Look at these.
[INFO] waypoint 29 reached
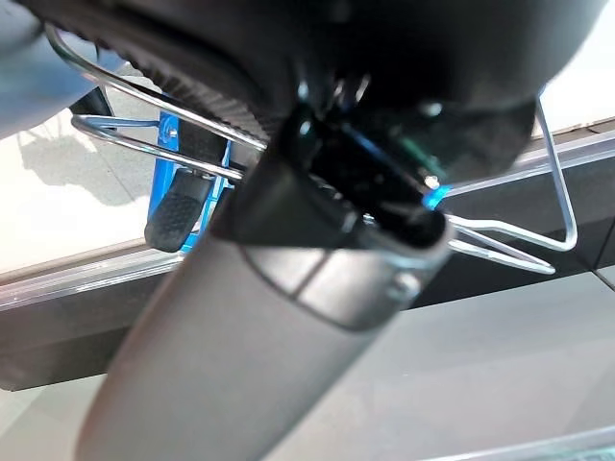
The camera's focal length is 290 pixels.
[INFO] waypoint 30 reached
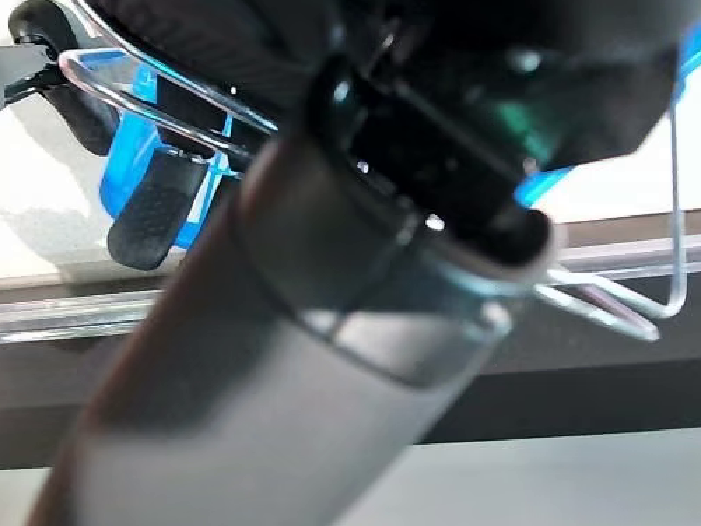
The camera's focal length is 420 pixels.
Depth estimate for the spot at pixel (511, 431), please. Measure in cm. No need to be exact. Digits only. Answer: 60
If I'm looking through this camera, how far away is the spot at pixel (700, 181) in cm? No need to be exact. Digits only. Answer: 54
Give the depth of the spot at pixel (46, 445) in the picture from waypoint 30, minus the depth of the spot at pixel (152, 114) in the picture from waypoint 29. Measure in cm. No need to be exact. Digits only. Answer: 13
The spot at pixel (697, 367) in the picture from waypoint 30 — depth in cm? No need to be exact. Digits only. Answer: 54
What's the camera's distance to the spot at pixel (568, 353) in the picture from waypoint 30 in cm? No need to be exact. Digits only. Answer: 53
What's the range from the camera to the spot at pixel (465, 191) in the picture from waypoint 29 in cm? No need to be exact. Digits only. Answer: 52
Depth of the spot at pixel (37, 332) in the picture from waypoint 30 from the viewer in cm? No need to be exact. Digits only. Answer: 53
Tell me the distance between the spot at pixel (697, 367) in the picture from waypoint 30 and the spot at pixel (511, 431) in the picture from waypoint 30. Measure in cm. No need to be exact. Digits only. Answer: 25
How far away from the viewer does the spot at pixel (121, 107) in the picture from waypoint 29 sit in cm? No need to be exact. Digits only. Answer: 53
